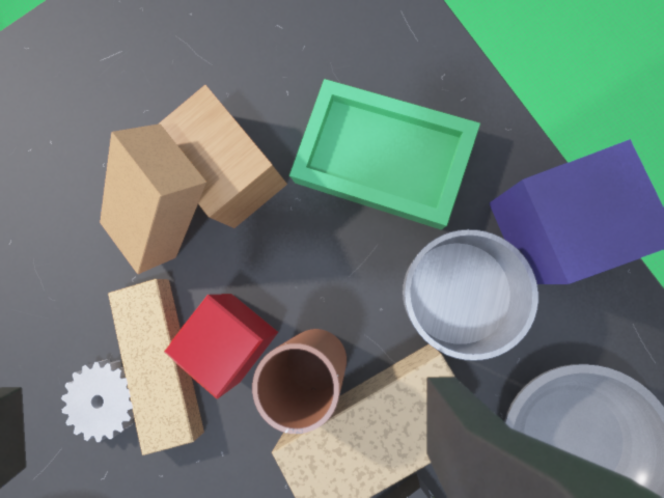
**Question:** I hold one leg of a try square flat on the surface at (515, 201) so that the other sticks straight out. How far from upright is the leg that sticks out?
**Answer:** 90 deg.

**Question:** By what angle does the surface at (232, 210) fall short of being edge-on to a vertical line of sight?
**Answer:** 0 deg.

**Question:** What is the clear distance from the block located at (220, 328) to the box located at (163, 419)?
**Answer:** 7 millimeters.

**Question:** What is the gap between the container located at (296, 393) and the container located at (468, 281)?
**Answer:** 43 millimeters.

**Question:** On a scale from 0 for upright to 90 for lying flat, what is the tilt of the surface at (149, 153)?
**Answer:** 44 deg.

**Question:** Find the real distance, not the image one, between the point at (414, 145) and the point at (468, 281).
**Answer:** 91 millimeters.

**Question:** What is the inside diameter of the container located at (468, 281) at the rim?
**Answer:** 64 millimeters.

